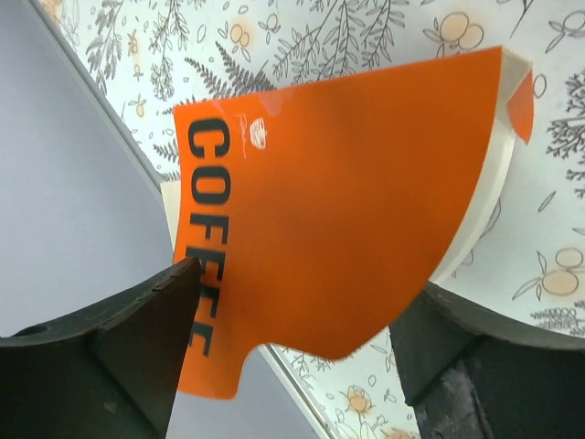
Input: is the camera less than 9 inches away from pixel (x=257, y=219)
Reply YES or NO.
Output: YES
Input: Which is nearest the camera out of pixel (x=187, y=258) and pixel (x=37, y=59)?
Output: pixel (x=187, y=258)
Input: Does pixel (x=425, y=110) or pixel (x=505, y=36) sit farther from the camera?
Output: pixel (x=505, y=36)
